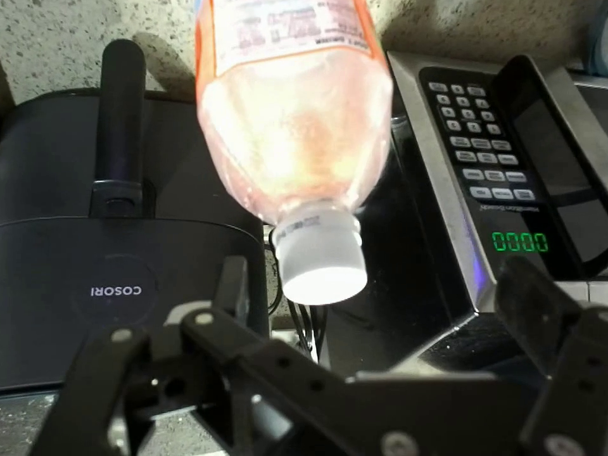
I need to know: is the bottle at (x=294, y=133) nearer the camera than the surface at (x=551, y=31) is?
Yes.
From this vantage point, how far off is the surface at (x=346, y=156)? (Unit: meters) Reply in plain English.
The z-distance from the camera to the surface at (x=346, y=156) is 0.178 meters.
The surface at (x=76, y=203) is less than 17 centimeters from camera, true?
No.
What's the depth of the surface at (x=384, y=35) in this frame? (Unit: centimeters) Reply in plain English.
The range from the camera to the surface at (x=384, y=35) is 45.3 centimeters.
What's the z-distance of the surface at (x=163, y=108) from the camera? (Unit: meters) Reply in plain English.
The camera sees the surface at (x=163, y=108) at a depth of 0.442 meters.
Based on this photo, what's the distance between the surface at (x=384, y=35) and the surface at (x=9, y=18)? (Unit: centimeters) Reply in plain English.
distance from the surface at (x=384, y=35) to the surface at (x=9, y=18) is roughly 33.2 centimeters
